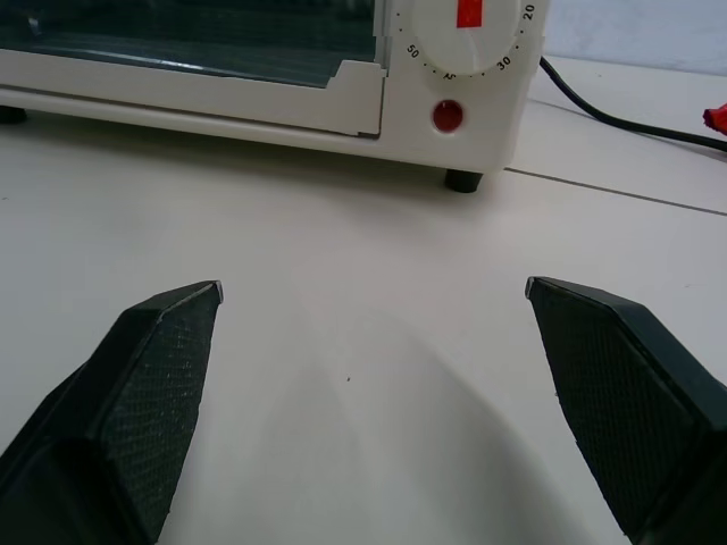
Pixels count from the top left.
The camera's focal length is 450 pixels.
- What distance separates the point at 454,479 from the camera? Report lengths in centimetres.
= 10.5
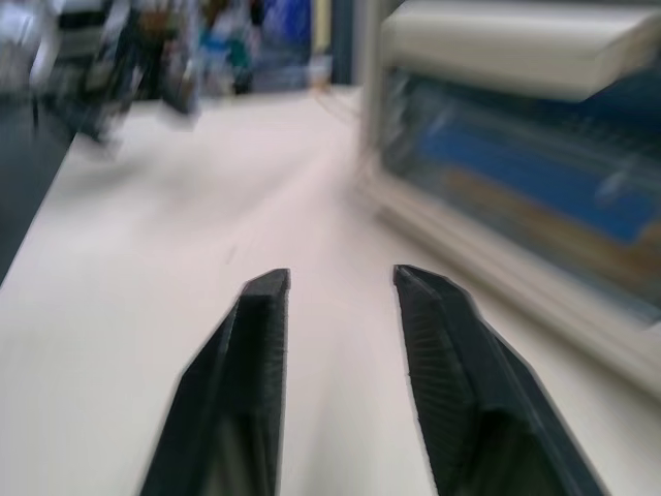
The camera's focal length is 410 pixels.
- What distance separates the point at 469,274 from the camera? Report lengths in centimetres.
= 28.4
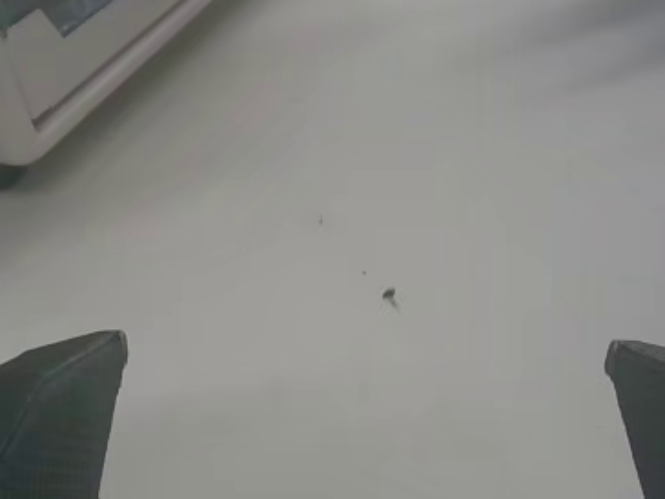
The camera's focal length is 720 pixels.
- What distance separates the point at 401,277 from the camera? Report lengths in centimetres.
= 21.6
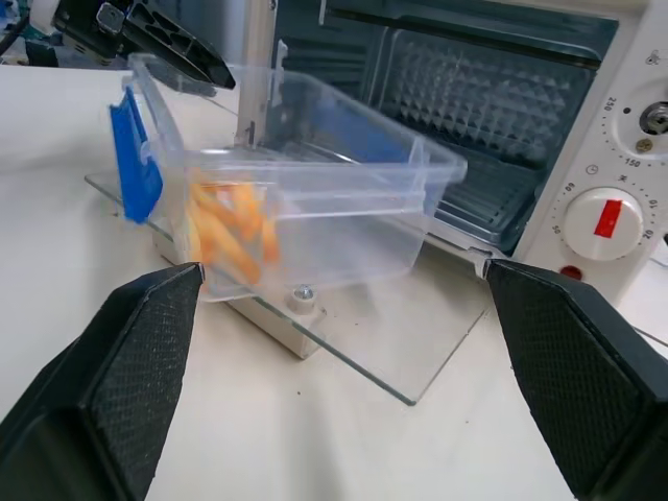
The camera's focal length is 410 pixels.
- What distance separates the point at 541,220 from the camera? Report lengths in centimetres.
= 26.0
